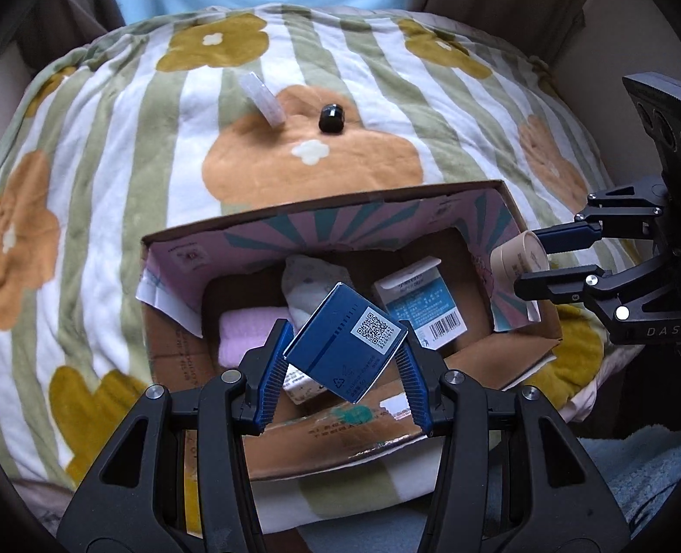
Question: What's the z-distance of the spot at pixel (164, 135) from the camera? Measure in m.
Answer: approx. 0.307 m

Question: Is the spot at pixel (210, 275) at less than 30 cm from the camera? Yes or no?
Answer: yes

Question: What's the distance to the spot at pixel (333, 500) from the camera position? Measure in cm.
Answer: approx. 18.7 cm

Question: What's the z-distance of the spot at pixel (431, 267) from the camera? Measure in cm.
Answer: approx. 25.2 cm

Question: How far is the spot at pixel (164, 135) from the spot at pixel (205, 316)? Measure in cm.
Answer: approx. 30.5 cm

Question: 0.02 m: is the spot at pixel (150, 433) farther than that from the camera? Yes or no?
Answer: yes

